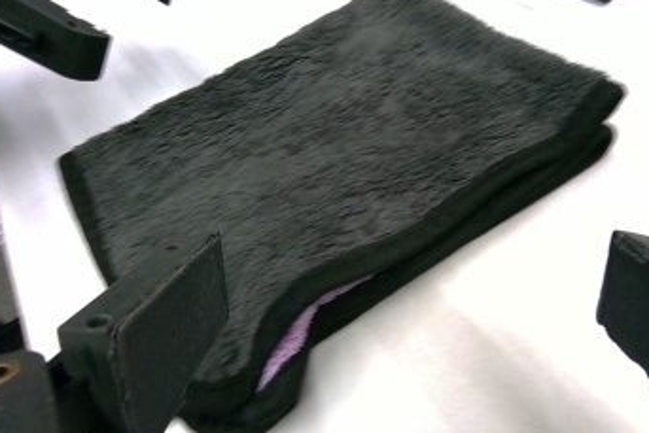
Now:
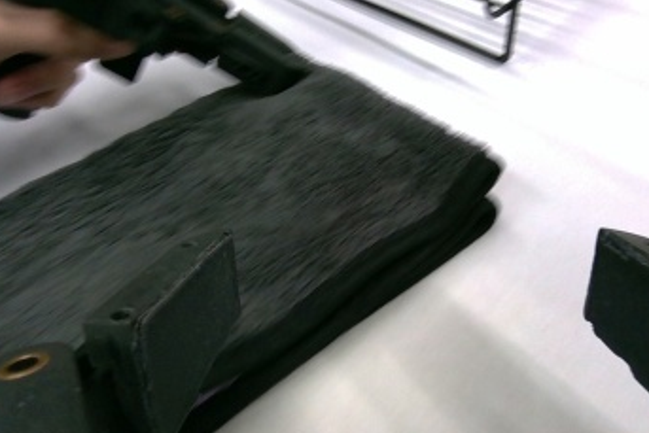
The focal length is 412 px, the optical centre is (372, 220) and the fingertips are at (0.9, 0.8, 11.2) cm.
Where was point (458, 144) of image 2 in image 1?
[578, 72]
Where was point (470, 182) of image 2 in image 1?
[592, 107]
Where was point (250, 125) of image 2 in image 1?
[361, 56]
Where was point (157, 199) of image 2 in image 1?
[279, 121]
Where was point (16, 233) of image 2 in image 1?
[152, 149]
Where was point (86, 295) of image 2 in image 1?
[225, 202]
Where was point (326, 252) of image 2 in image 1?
[453, 167]
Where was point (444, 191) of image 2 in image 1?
[565, 116]
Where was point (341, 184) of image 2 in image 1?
[460, 108]
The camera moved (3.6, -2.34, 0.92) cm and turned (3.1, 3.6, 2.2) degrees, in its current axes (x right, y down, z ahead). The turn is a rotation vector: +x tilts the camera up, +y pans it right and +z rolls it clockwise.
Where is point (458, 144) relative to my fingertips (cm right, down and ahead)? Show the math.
Same point in image 1: (578, 72)
Lens distortion: small
Corrected for the turn = (578, 72) rotated by (-3.1, -3.6, -2.2) degrees = (538, 94)
Shift in x = 538 - 458 = 80 px
Pixels from centre = 538 - 372 = 166 px
Depth = (focal length * move right - pixels from centre * move ahead) / shift = (412 * 3.6 - 166 * 0.92) / 80 = (1483.2 - 152.72) / 80 = 1330.48 / 80 = 16.6 cm
Right of the camera = (x - centre x) * depth / focal length = (458 - 372) * 16.6 / 412 = 3.5 cm
Down from the camera = (y - centre y) * depth / focal length = (144 - 220) * 16.6 / 412 = -3.1 cm
Offset = (right, down, depth) - fingertips = (3.5, -3.1, 16.6) - (0.9, 0.8, 11.2) = (2.6, -3.9, 5.4) cm
Between the fingers? no
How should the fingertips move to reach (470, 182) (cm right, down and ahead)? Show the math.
Same point in image 1: (592, 107)
Lens distortion: small
Corrected for the turn = (592, 107) rotated by (-3.1, -3.6, -2.2) degrees = (553, 126)
Shift in x = 553 - 470 = 83 px
Pixels from centre = 553 - 372 = 181 px
Depth = (focal length * move right - pixels from centre * move ahead) / shift = (412 * 3.6 - 181 * 0.92) / 83 = (1483.2 - 166.52) / 83 = 1316.68 / 83 = 15.9 cm
Right of the camera = (x - centre x) * depth / focal length = (470 - 372) * 15.9 / 412 = 3.8 cm
Down from the camera = (y - centre y) * depth / focal length = (182 - 220) * 15.9 / 412 = -1.5 cm
Offset = (right, down, depth) - fingertips = (3.8, -1.5, 15.9) - (0.9, 0.8, 11.2) = (2.9, -2.3, 4.7) cm
Between the fingers? no
